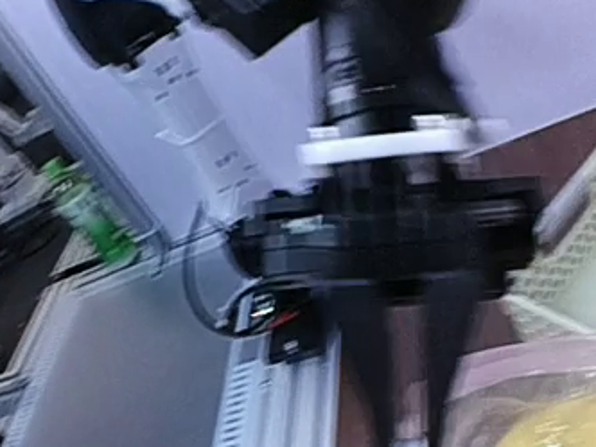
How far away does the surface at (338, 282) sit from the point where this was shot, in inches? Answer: It's 7.9 inches away.
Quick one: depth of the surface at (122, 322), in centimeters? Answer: Estimated at 83.8 centimeters.
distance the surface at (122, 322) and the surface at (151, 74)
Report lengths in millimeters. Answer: Around 458 millimeters.
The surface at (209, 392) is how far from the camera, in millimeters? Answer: I'd say 644 millimeters.
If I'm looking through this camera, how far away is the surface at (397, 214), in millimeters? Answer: Roughly 199 millimeters from the viewpoint.
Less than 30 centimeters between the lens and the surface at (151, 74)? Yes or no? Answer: no
